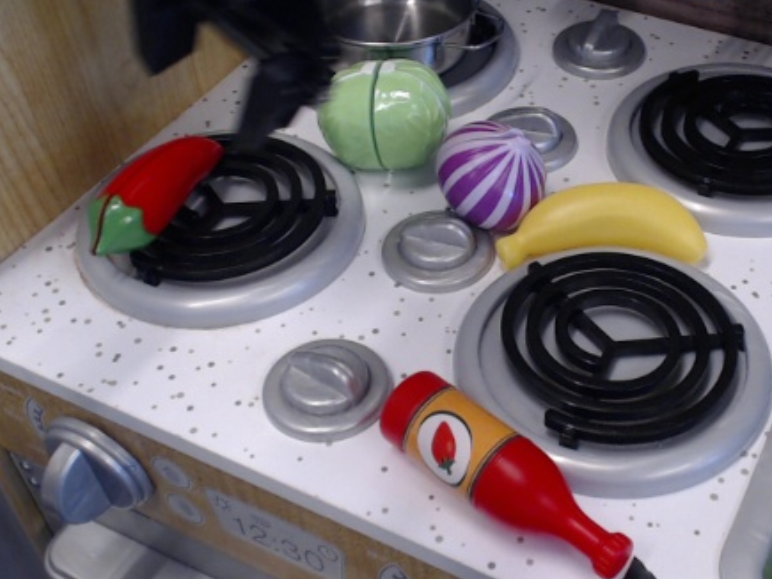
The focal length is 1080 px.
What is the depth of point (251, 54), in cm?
42.2
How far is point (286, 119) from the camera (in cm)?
45.5
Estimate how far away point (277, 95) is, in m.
0.414
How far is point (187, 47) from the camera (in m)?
0.462
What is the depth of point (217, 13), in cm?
41.9
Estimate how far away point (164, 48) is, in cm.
44.7
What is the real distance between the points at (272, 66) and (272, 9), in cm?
2.1
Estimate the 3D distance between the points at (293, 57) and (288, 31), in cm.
1.2
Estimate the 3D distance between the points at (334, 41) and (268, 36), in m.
0.032
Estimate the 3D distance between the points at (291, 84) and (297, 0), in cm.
3.1
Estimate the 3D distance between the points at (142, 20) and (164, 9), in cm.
1.1
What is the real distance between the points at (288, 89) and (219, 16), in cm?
4.1
